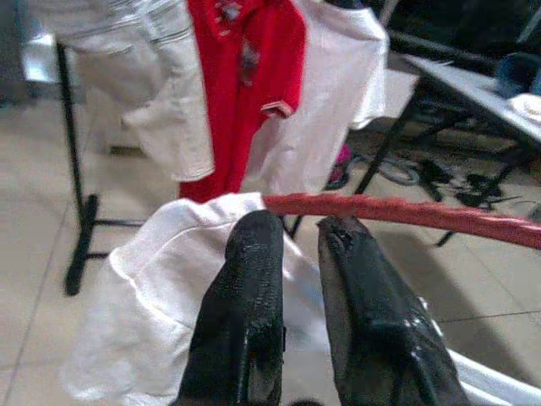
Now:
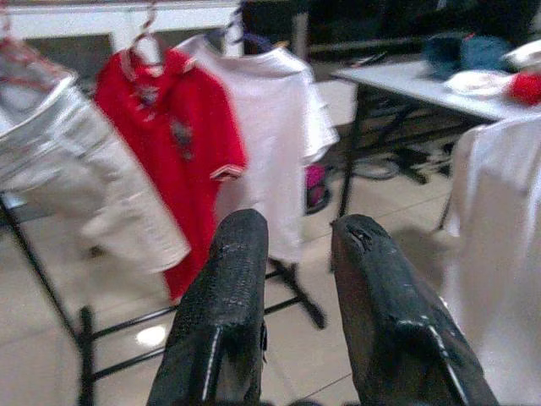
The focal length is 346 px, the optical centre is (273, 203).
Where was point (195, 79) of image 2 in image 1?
[281, 9]
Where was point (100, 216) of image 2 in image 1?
[147, 108]
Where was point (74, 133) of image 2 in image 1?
[157, 15]
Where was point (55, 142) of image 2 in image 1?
[137, 17]
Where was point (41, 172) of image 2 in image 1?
[115, 42]
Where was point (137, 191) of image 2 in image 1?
[191, 95]
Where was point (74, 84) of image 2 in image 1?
out of view
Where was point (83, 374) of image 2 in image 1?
[77, 249]
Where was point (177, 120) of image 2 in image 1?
[249, 44]
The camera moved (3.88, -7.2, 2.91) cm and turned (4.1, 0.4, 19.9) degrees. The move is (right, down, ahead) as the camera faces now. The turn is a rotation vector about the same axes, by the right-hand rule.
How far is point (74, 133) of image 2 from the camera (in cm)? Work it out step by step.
In image 1: (157, 15)
Lens distortion: small
Without the rotation = (157, 15) rotated by (-4.1, -0.4, -19.9) degrees = (107, 94)
Shift in y = 94 − 133 = -39 px
Pixels from centre = 94 − 203 = -109 px
Depth = (focal length × move down − pixels from centre × move ahead) / shift = (346 × (-7.2) − (-109) × 2.91) / (-39) = (-2491.2 − (-317.19)) / (-39) = -2174.01 / (-39) = 55.7 cm
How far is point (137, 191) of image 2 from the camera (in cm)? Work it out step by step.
In image 1: (191, 95)
Lens distortion: small
Without the rotation = (191, 95) rotated by (-4.1, -0.4, -19.9) degrees = (163, 155)
Shift in y = 155 − 191 = -36 px
Pixels from centre = 155 − 203 = -48 px
Depth = (focal length × move down − pixels from centre × move ahead) / shift = (346 × (-7.2) − (-48) × 2.91) / (-36) = (-2491.2 − (-139.68)) / (-36) = -2351.52 / (-36) = 65.3 cm
